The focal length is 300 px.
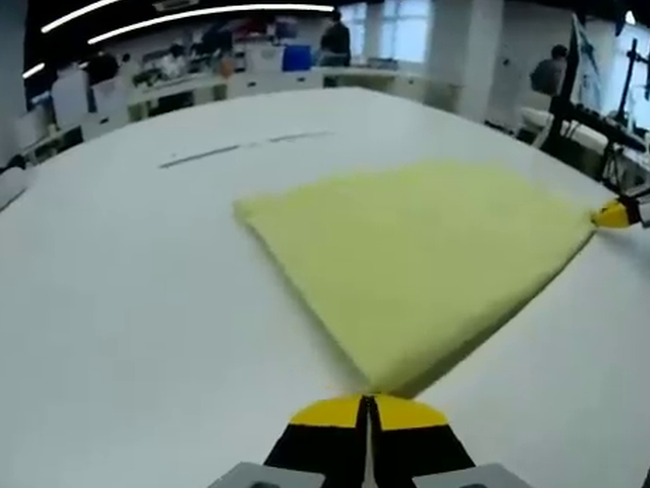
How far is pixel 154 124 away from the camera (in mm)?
705

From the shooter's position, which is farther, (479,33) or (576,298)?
(479,33)

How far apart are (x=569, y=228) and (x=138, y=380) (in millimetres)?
420

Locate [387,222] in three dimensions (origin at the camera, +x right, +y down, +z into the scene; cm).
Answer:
(5.4, -1.9, 25.4)

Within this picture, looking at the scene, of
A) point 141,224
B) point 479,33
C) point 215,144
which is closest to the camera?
point 141,224

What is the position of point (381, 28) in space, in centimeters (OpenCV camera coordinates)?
(84.5, -389.6, 427.4)

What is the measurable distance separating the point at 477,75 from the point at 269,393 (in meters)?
4.446

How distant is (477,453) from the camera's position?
3.92 inches

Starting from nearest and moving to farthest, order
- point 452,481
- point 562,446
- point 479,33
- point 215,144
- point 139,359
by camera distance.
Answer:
1. point 452,481
2. point 562,446
3. point 139,359
4. point 215,144
5. point 479,33

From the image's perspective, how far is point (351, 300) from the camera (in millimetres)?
182

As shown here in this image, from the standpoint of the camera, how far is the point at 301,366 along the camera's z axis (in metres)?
0.147

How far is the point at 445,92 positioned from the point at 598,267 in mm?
4097

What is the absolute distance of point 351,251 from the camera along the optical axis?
22.2 cm

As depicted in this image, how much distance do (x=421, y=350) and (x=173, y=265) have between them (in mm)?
187

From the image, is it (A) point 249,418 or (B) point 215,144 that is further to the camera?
(B) point 215,144

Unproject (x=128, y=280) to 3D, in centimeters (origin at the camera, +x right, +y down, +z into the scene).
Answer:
(-15.7, 2.4, 19.8)

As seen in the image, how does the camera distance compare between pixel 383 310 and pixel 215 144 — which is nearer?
pixel 383 310

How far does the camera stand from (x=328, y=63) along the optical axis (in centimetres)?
310.6

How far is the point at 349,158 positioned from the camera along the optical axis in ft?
1.260

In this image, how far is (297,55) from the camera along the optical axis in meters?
2.137

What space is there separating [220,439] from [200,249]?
0.151 meters

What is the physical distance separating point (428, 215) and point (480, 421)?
0.193 metres

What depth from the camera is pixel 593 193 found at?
0.373m
